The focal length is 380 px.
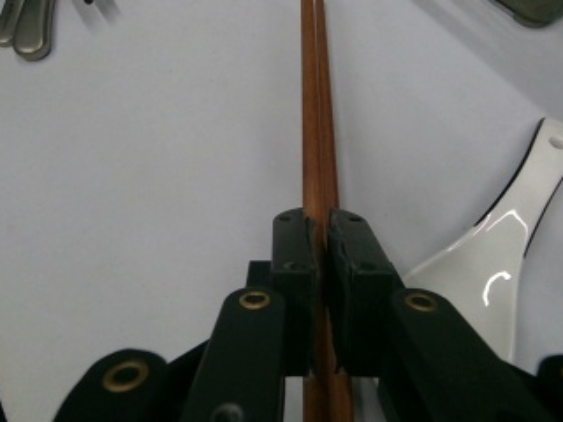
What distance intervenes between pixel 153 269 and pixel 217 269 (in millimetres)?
25

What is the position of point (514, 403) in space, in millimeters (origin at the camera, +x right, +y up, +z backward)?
(28, -23, -46)

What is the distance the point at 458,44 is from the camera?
7.14 inches

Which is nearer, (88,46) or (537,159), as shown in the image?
(537,159)

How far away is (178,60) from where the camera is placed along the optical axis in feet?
0.62

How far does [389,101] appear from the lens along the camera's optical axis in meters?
0.17

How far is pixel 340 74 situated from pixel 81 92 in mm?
126

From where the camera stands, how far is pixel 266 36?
193 mm

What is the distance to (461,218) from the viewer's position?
0.479 ft

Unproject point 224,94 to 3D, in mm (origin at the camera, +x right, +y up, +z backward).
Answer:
(-27, 55, -179)

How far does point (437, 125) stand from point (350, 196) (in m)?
0.05

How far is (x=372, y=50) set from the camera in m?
0.18

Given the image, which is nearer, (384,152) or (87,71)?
(384,152)

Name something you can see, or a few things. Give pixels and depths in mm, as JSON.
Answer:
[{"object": "white spoon", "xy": [498, 255], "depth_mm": 128}]

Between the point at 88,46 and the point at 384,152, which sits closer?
the point at 384,152

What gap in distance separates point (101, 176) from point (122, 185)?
0.037ft

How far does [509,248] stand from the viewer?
128mm

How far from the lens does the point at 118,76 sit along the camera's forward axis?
189 mm
